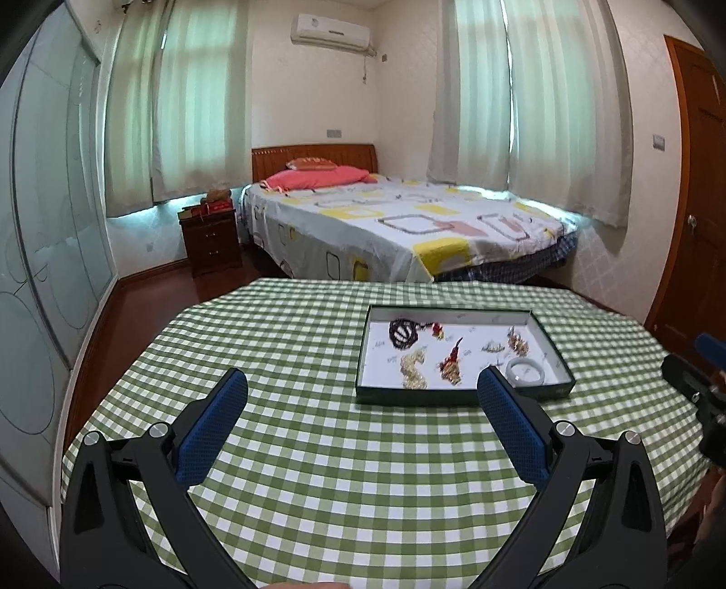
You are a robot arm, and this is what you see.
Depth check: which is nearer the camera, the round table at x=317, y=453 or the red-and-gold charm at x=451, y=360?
round table
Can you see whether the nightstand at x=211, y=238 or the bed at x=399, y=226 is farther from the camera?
nightstand
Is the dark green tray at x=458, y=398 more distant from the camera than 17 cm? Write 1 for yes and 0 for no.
1
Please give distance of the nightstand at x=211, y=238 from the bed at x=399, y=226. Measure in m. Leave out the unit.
1.675
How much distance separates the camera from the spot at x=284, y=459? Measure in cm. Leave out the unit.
27.4
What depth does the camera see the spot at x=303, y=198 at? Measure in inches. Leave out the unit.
62.9
